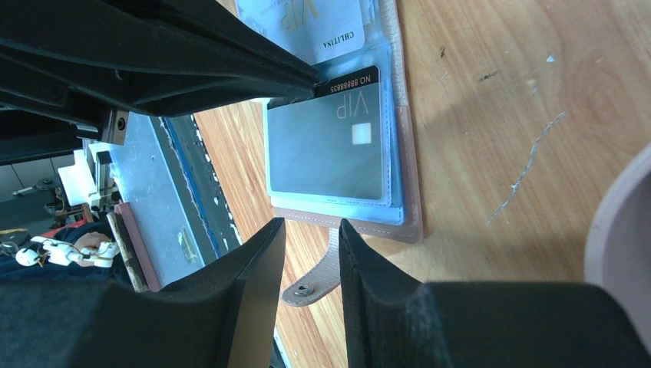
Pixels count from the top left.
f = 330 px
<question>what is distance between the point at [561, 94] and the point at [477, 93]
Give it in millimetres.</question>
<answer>24 millimetres</answer>
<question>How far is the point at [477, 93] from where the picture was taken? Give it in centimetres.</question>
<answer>11.0 centimetres</answer>
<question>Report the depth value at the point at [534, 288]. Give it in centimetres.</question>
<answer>3.3 centimetres</answer>
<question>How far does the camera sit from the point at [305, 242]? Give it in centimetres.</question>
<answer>21.5 centimetres</answer>
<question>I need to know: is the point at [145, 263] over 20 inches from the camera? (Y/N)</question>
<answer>Y</answer>
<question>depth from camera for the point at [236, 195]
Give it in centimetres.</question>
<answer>27.9 centimetres</answer>
